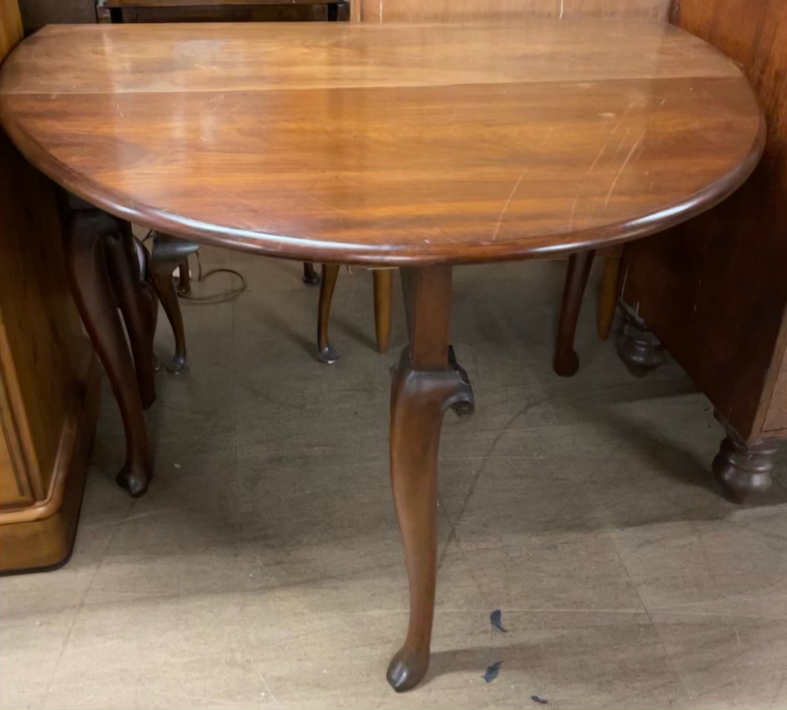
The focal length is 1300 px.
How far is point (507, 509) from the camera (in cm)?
227.4
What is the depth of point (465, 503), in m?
2.286
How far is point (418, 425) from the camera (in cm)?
176.8
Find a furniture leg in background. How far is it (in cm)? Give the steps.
Location: (108, 326)
Edge pixels: (89, 210), (144, 491)
Span in pixels = √((144 - 89)² + (491 - 210)²) = 286 px
Real span ≈ 46.4 cm
Depth = focal length × real span / span in pixels = 1300 × 46.4 / 286 = 210.9 cm
